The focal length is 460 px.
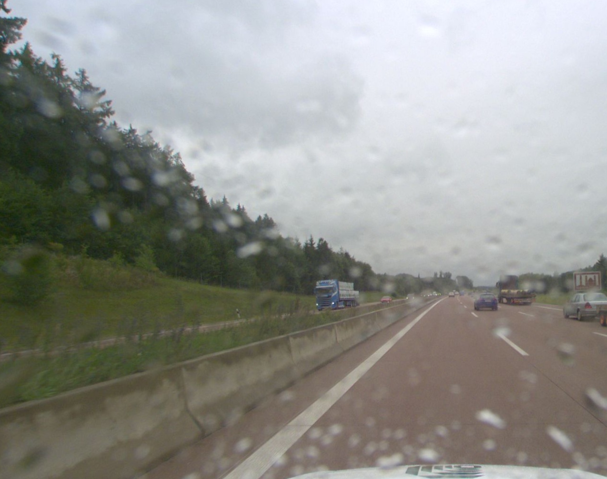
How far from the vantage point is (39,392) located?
13.5 ft

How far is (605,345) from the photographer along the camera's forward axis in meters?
10.9

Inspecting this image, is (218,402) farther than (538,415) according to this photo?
Yes

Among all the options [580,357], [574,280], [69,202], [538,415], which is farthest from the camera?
[69,202]

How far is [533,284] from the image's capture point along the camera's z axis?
1841 inches

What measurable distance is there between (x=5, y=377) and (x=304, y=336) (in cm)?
590

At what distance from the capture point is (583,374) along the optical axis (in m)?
7.12

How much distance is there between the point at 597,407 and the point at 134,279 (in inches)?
2110

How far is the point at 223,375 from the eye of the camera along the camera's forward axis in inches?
248

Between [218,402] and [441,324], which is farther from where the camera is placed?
[441,324]

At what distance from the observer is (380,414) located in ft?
18.4

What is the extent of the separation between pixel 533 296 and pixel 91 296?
41280mm

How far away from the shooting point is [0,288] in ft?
132

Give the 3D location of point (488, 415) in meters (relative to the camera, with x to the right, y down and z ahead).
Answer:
(2.22, 2.11, 5.13)

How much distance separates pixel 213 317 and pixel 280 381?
47525mm

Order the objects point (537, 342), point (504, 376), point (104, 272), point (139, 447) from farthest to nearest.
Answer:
1. point (104, 272)
2. point (537, 342)
3. point (504, 376)
4. point (139, 447)

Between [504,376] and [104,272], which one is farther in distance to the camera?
[104,272]

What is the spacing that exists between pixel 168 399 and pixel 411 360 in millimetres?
6220

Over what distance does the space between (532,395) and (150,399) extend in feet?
15.7

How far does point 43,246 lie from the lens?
56407 millimetres

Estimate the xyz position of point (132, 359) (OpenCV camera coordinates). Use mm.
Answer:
(-1776, 1336, 5737)

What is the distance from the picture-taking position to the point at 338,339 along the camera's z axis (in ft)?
40.0

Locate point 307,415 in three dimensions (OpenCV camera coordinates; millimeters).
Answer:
(68, 2182, 5825)
